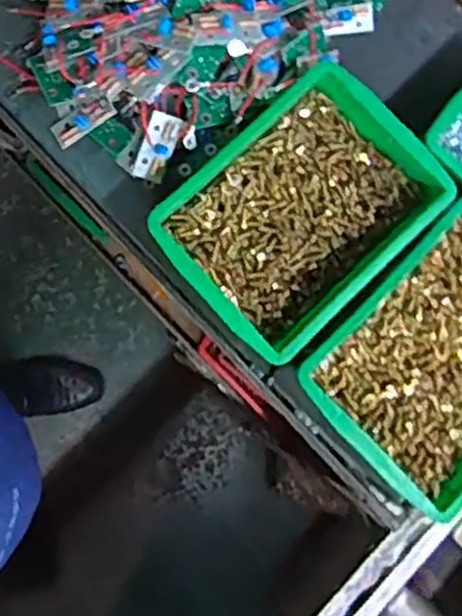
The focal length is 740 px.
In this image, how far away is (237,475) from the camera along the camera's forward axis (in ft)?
4.865

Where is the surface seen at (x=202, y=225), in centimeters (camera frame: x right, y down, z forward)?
(-2.8, -8.0, 71.5)

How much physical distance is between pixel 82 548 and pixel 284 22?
43.06 inches

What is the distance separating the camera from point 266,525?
4.751ft

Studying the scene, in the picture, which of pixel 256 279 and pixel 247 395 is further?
pixel 247 395

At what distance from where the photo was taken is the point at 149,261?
29.47 inches

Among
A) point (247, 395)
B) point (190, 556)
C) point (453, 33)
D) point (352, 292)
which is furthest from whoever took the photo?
point (190, 556)

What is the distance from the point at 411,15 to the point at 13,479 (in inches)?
24.34

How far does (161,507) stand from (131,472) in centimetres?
8.4

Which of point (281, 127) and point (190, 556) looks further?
point (190, 556)

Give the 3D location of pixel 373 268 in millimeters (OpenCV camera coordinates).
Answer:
(129, -39, 697)

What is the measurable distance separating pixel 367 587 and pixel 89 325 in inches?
32.36

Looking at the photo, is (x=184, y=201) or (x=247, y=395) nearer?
(x=184, y=201)

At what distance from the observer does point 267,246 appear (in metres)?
0.736

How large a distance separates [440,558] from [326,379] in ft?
1.968

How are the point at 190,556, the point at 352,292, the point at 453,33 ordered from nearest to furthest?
the point at 352,292
the point at 453,33
the point at 190,556

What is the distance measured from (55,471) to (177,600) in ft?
1.018

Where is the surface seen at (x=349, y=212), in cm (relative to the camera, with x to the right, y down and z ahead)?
(11.6, -9.6, 74.2)

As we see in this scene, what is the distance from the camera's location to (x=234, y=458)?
4.876ft

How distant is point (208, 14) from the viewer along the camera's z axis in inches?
26.89

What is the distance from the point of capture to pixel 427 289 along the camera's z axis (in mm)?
735

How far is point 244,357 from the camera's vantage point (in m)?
0.753

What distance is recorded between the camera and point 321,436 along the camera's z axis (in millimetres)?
765
